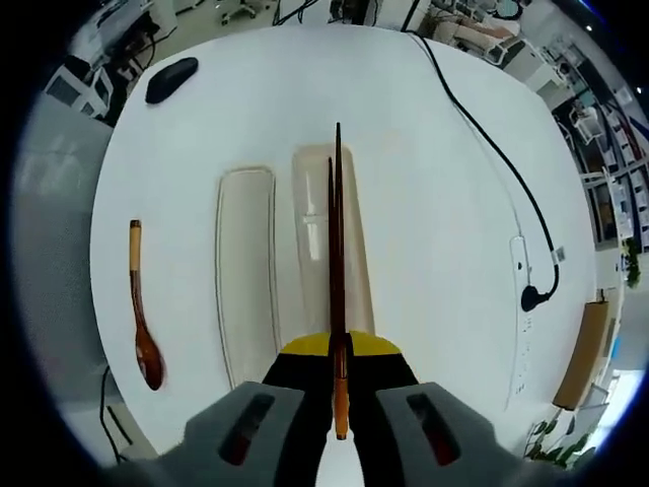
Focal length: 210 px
(1) Check whether the camera can see a beige cutlery case.
Solution: Yes.
(2) I'd like the distance from the camera to the point at (236,156).
Solution: 7.6 inches.
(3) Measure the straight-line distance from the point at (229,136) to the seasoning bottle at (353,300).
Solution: I can't tell, because I don't see any seasoning bottle.
(4) In terms of distance to the camera, which is greater: the point at (481,120) or the point at (212,204)?
Solution: The point at (481,120).
